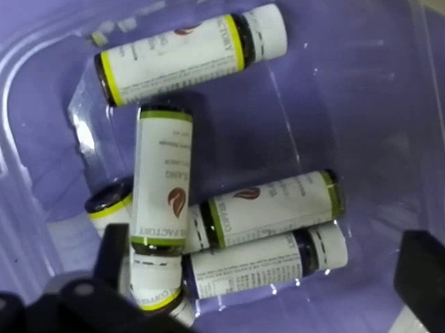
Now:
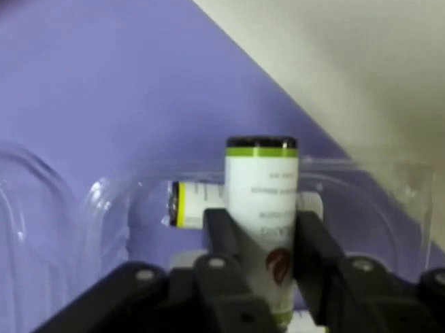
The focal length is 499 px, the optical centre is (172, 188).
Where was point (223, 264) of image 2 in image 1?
on the gripper
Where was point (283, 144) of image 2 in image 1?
moved
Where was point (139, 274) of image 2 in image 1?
on the gripper
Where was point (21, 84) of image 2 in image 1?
out of view
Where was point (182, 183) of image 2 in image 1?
[102, 52]
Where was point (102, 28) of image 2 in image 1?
out of view
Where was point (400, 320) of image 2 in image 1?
on the gripper
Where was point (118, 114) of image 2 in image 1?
out of view
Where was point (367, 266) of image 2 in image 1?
on the gripper
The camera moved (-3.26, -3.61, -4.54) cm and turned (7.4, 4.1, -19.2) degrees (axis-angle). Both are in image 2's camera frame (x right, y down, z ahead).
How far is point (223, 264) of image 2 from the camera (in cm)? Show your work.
In image 1: it moves with the camera, so can't triangulate
Estimated depth ≈ 12.7 cm
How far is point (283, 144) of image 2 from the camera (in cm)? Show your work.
In image 1: it moved, so can't triangulate
Estimated depth ≈ 15.9 cm
